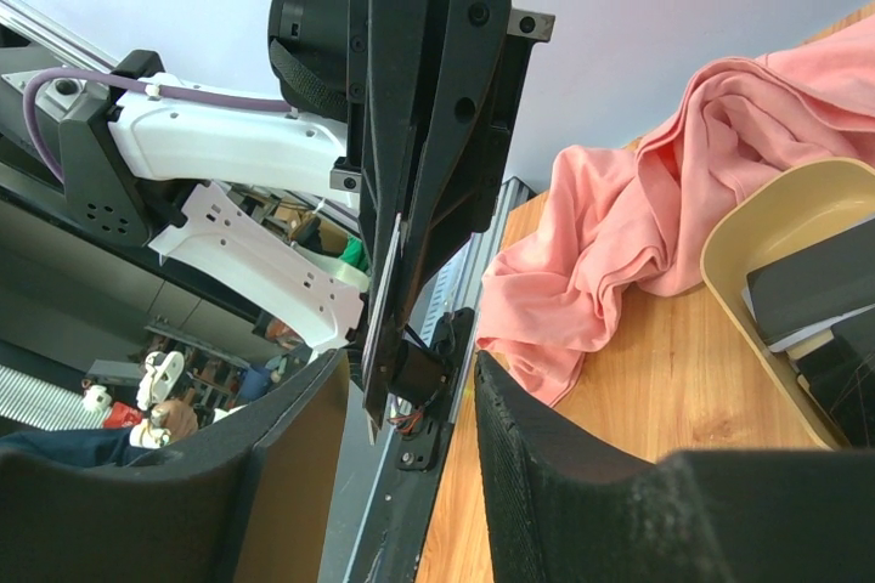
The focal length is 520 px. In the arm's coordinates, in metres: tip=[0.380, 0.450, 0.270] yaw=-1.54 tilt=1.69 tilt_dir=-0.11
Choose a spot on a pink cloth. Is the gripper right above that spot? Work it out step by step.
Pink cloth: pixel (767, 126)
Going straight down, the gripper lands at: (777, 575)
Gap right in the picture ≈ 0.133 m
Gap up in the picture ≈ 0.231 m
Picture right, in the arm's axes = (cos(yaw), sin(yaw)) = (cos(-1.54), sin(-1.54)) = (0.031, -1.000)
Picture up, in the arm's axes = (-sin(yaw), cos(yaw)) = (1.000, 0.031)
Move = gap right × picture right + gap up × picture up = 0.133 × (0.031, -1.000) + 0.231 × (1.000, 0.031) = (0.235, -0.126) m
Goal = tip + move = (0.380, 0.450) + (0.235, -0.126) = (0.615, 0.324) m
Length of the move = √(0.235² + (-0.126)²) = 0.267 m
Lined up (within 0.02 m)? 0.267 ≥ 0.02, so no
